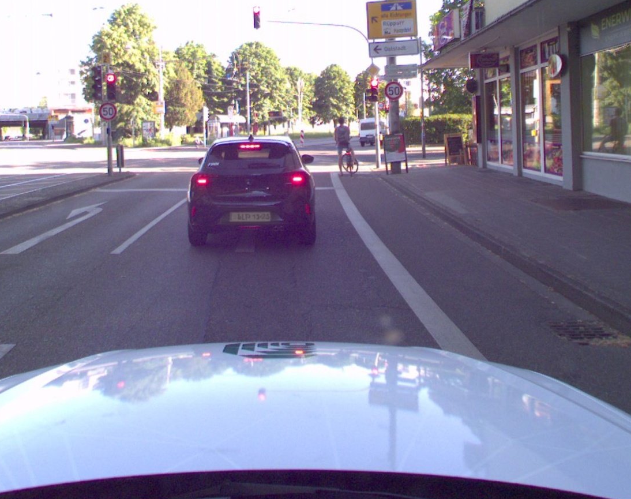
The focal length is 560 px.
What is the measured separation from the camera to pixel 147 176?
18.0 metres

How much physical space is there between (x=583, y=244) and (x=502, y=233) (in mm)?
1042

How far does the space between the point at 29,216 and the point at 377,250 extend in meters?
6.45

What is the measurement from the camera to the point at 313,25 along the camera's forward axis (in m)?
19.7

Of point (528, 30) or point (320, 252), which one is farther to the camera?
point (528, 30)

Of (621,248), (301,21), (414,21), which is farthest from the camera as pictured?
(301,21)

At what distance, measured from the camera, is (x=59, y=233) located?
816cm

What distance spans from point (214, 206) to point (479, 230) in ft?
11.6

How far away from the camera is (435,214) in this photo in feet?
32.6

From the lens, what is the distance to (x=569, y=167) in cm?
1113

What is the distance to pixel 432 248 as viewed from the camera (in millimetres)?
7349

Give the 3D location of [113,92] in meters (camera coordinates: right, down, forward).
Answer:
(-22.10, -16.60, 57.07)

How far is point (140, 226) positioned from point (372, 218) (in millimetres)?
3767

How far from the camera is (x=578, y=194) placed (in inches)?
414

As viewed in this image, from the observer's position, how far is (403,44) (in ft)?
55.2

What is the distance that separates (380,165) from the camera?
69.8 ft

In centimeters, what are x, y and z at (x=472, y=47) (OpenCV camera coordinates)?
(383, -492, 1353)

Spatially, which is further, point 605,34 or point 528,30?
point 528,30

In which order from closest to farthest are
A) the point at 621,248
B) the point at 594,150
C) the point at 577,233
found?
the point at 621,248, the point at 577,233, the point at 594,150

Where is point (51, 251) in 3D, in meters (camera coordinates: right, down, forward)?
(-3.37, 0.03, 6.97)

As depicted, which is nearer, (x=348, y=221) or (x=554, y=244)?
(x=554, y=244)

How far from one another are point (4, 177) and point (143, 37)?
4037 centimetres

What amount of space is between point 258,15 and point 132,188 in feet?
29.6
